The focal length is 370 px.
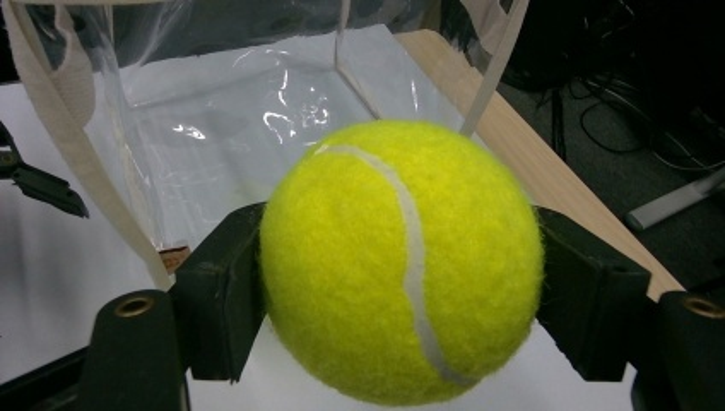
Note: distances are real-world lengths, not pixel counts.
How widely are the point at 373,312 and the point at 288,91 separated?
1.240ft

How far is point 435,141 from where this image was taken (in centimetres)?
7.6

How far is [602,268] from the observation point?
68 millimetres

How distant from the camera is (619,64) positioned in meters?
1.69

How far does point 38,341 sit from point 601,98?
190.6cm

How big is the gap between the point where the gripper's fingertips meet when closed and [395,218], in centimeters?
4.7

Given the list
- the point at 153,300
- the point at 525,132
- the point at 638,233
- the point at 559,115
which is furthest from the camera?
the point at 559,115

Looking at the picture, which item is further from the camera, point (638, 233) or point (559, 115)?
point (559, 115)

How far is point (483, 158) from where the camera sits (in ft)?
0.25

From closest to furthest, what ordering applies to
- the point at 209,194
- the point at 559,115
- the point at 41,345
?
the point at 41,345, the point at 209,194, the point at 559,115

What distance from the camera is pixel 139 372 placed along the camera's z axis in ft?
0.17

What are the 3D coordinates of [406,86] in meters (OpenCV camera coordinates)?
(0.053, -0.141, 0.441)

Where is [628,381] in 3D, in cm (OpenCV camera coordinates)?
(20.6, 13.6, 28.5)

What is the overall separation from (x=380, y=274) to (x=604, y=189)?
149.8cm

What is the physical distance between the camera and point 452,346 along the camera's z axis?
0.07m

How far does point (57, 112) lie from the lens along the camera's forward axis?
0.448ft

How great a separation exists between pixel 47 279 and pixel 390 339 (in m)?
0.31

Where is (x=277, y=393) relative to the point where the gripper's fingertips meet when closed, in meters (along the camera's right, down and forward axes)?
(-0.065, 0.119, 0.135)

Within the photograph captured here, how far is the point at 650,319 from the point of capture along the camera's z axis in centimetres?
6.6

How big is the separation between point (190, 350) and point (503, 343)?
5.9 cm

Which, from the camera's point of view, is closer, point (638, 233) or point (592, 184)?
point (638, 233)

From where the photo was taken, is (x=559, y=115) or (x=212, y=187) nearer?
(x=212, y=187)

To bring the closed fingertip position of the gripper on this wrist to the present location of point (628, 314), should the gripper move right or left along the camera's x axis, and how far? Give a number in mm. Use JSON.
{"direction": "right", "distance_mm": 40}

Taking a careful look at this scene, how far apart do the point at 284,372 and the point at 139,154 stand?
0.23 meters

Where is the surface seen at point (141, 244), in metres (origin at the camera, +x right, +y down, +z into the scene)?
(-0.122, 0.022, 0.204)

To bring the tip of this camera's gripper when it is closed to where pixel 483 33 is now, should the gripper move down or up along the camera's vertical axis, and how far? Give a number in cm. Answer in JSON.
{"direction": "up", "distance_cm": 12.2}

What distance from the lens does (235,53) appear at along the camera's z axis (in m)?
0.42
